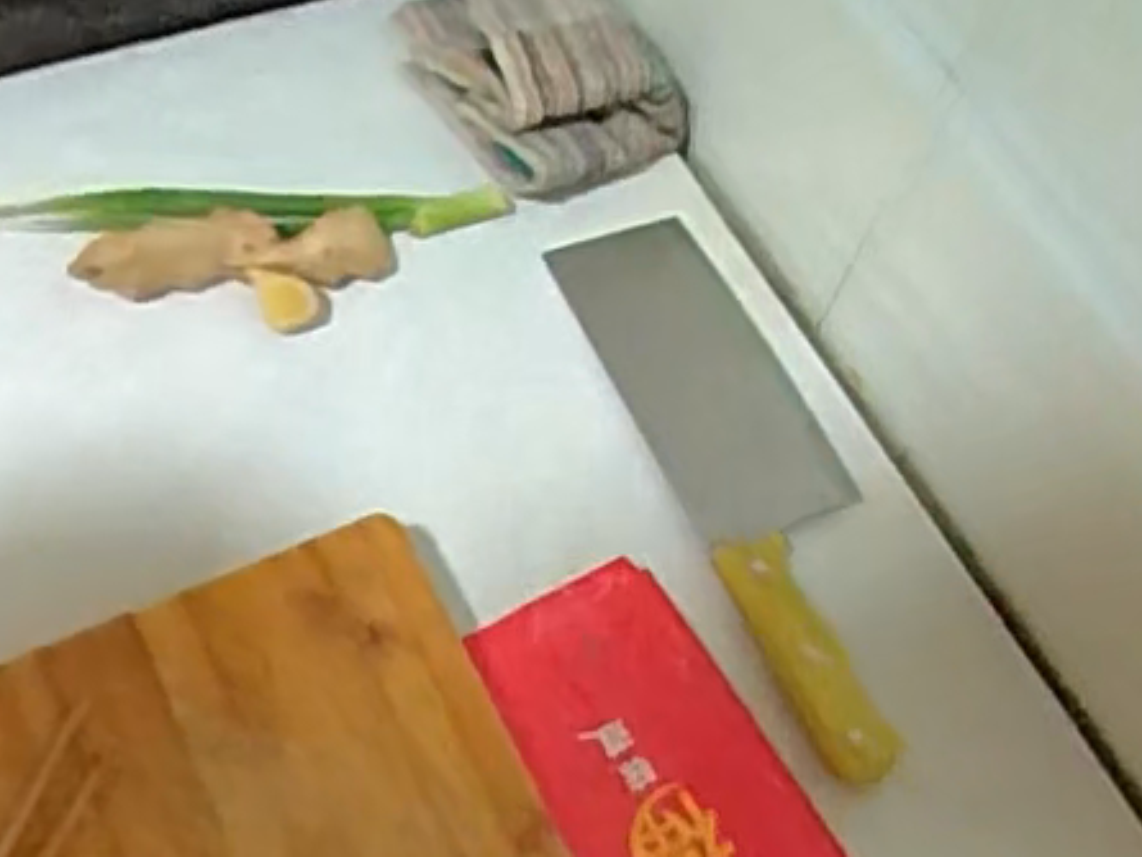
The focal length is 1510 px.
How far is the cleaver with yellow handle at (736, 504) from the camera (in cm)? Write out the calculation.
Opposite edges: (609, 233), (898, 761)
Actual span ≈ 27.3 cm
Span in pixels = √((898 − 609)² + (761 − 233)²) = 602 px
Depth = focal length × actual span ÷ span in pixels = 1510 × 27.3 ÷ 602 = 68.5 cm
